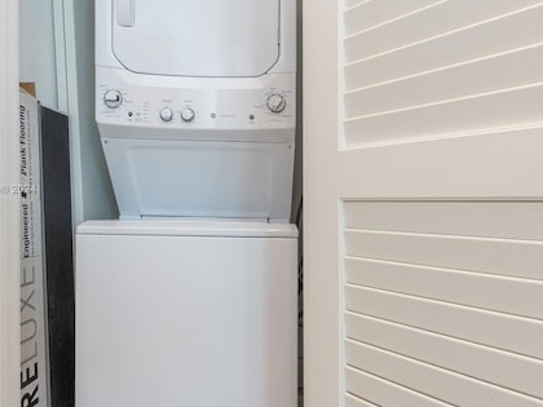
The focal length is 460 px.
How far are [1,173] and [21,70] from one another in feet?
1.44

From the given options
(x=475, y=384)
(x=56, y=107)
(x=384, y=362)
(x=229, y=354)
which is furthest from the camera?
(x=56, y=107)

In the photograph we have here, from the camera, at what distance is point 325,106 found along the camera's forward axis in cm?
93

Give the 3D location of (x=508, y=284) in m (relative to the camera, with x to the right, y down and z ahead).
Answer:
(0.34, 0.12, 0.65)

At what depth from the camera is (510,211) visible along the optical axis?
648 mm

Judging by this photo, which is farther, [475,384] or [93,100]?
[93,100]

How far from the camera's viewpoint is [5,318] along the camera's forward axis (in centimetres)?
108

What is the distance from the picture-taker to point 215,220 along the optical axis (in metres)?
1.50

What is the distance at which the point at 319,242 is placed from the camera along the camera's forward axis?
0.95 metres

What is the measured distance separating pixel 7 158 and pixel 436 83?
0.97 m

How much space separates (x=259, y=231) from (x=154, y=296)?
335 millimetres

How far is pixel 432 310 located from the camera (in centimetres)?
75

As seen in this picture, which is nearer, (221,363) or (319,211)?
(319,211)

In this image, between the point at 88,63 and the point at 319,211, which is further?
the point at 88,63

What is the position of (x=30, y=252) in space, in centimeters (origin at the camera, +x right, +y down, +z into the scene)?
(-68, 14, 132)

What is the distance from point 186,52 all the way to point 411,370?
3.70ft

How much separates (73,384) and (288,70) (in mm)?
1242

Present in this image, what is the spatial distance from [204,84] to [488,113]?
966mm

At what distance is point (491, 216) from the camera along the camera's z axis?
2.19 feet

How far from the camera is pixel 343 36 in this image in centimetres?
89

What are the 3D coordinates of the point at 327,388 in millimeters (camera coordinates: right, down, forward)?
(116, 376, 937)

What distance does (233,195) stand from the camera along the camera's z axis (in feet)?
5.12

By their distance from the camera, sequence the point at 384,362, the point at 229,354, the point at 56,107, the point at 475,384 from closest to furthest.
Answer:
the point at 475,384, the point at 384,362, the point at 229,354, the point at 56,107
